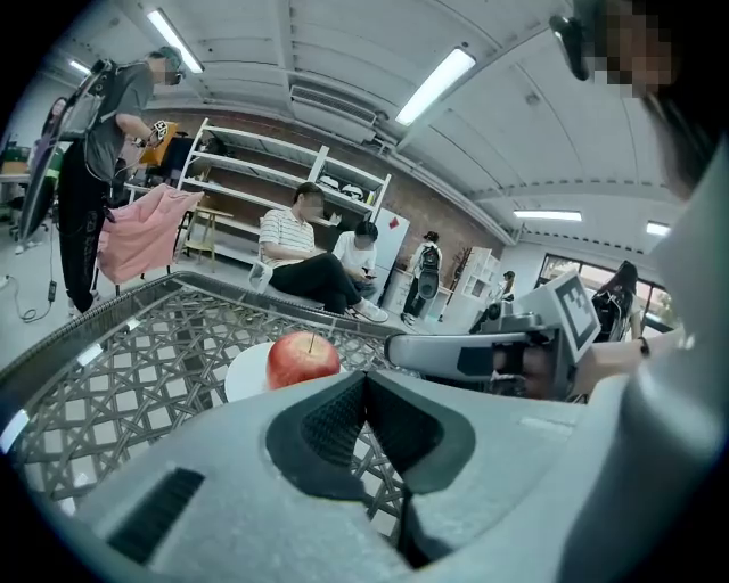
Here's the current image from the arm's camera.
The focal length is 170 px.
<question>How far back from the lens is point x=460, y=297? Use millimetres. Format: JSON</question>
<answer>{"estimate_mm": 3802}</answer>
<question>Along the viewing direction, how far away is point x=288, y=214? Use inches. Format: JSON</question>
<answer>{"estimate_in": 45.9}</answer>
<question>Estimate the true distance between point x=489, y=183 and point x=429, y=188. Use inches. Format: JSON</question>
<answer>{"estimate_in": 47.0}</answer>
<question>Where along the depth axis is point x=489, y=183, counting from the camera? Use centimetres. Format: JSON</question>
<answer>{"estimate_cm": 257.9}</answer>
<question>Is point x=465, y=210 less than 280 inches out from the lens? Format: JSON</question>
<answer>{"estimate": true}</answer>
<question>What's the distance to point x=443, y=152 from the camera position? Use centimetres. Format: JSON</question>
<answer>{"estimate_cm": 235.1}</answer>
